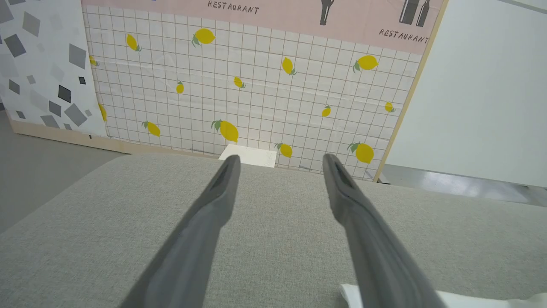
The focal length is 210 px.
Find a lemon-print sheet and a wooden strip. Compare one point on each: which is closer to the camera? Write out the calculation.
Lemon-print sheet: at (223, 82), depth ≈ 80.3 cm
Wooden strip: at (441, 13), depth ≈ 64.8 cm
Compare the depths: 64.8 < 80.3
Answer: wooden strip
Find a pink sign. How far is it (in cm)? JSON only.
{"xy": [386, 24], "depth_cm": 67.7}
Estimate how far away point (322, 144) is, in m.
0.878
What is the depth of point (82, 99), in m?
0.871
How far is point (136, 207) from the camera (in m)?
0.267
